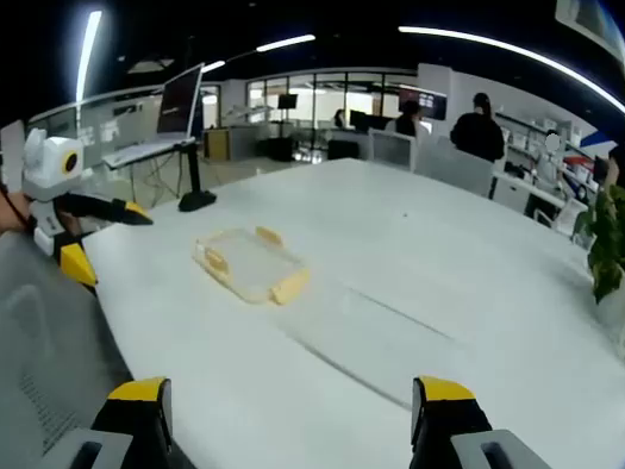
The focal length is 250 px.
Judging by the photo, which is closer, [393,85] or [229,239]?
[229,239]

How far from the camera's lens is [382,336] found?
0.25 m

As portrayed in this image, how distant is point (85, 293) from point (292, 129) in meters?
5.25

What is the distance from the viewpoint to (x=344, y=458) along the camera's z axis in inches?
5.11

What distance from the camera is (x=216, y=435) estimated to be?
13.7 centimetres

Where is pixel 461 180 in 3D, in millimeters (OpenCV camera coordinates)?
(854, -327, 1245)

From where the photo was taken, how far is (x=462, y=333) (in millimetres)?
249

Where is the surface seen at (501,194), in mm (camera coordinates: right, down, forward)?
(1567, -372, 1637)

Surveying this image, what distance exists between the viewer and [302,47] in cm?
462.8

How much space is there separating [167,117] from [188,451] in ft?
3.08

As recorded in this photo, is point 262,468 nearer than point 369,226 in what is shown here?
Yes

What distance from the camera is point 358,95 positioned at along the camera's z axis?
16.016ft

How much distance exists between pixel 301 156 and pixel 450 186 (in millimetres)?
4167

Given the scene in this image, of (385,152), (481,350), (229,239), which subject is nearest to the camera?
(481,350)

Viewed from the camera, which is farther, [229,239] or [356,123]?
[356,123]

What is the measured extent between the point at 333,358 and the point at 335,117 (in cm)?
522.6

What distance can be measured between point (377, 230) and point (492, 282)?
9.60 inches

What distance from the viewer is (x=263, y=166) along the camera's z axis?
4304 millimetres

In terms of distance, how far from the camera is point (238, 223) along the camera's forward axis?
1.570 feet

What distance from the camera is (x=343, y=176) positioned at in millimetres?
875

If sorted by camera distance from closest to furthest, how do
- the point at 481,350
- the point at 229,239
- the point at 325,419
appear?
the point at 325,419
the point at 481,350
the point at 229,239

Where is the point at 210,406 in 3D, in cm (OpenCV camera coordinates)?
(-8.3, 14.1, 16.0)

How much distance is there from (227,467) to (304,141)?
17.443ft
